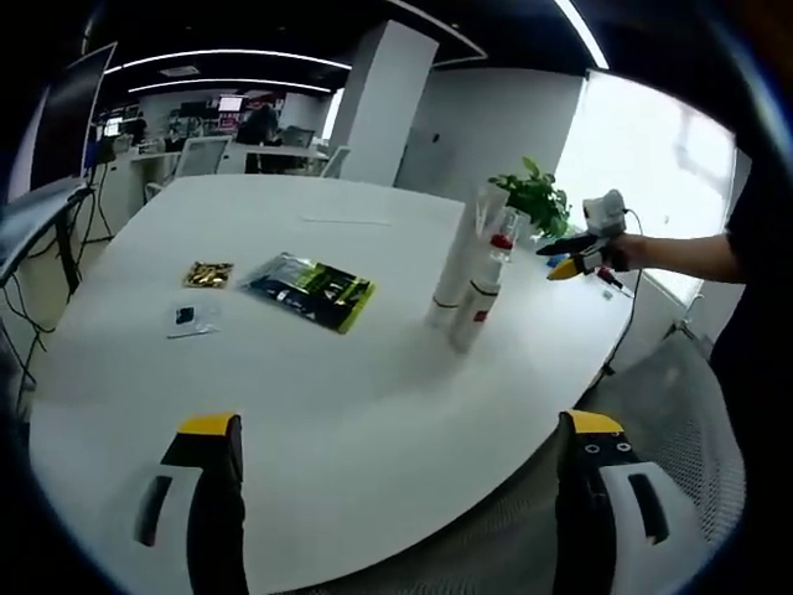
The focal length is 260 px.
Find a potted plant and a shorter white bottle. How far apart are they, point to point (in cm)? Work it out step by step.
Potted plant: pixel (535, 197), depth ≈ 90.7 cm
Shorter white bottle: pixel (483, 288), depth ≈ 26.3 cm
Offset across the image ≈ 60.3 cm
Depth offset = 90.7 - 26.3 = 64.4 cm
Distance = sqrt(offset across the image^2 + depth offset^2) = sqrt(60.3^2 + 64.4^2) = 88.2 cm
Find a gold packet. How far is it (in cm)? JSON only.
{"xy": [213, 275], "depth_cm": 28.2}
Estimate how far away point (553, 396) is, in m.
0.273
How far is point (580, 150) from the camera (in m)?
1.789
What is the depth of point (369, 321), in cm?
30.7
